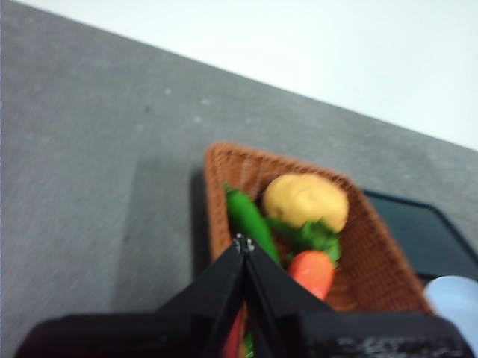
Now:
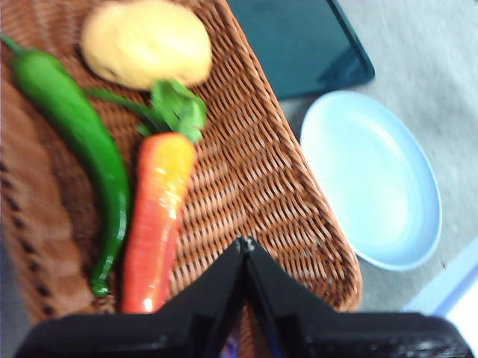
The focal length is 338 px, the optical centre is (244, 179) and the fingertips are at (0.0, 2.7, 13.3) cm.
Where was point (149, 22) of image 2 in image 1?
[311, 184]
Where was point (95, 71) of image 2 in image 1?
[268, 212]
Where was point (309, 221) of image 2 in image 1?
out of view
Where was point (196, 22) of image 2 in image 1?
[339, 191]
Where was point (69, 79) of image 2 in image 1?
[254, 209]
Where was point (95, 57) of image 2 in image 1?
[273, 201]
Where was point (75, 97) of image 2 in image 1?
[256, 218]
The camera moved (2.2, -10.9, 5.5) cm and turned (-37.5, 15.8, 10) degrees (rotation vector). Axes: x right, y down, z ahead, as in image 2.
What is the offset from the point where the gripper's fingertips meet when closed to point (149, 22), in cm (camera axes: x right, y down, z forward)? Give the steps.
Match in image 1: (311, 184)
Lens distortion: small
Corrected for the turn = (311, 184) rotated by (37.5, -15.8, -10) degrees = (195, -77)
Shift in y = -77 - 22 = -99 px
Pixels from centre = -77 - 179 = -256 px
Depth = (focal length · move down - pixels from centre · move ahead) / shift = (338 · (-10.9) - (-256) · 5.5) / (-99) = (-3684.2 - (-1408)) / (-99) = -2276.2 / (-99) = 23.0 cm
Right of the camera = (x - centre x) · depth / focal length = (149 - 244) · 23.0 / 338 = -6.5 cm
Down from the camera = (y - centre y) · depth / focal length = (22 - 179) · 23.0 / 338 = -10.7 cm
Offset = (right, down, depth) - fingertips = (-6.5, -10.7, 23.0) - (0.0, 2.7, 13.3) = (-6.5, -13.4, 9.7) cm
Between the fingers? no
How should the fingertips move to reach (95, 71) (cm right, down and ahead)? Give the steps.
Match in image 1: (268, 212)
Lens distortion: small
Corrected for the turn = (268, 212) rotated by (37.5, -15.8, -10) degrees = (150, -30)
Shift in y = -30 - 71 = -101 px
Pixels from centre = -30 - 179 = -209 px
Depth = (focal length · move down - pixels from centre · move ahead) / shift = (338 · (-10.9) - (-209) · 5.5) / (-101) = (-3684.2 - (-1149.5)) / (-101) = -2534.7 / (-101) = 25.1 cm
Right of the camera = (x - centre x) · depth / focal length = (95 - 244) · 25.1 / 338 = -11.1 cm
Down from the camera = (y - centre y) · depth / focal length = (71 - 179) · 25.1 / 338 = -8.0 cm
Offset = (right, down, depth) - fingertips = (-11.1, -8.0, 25.1) - (0.0, 2.7, 13.3) = (-11.1, -10.7, 11.8) cm
Between the fingers? no
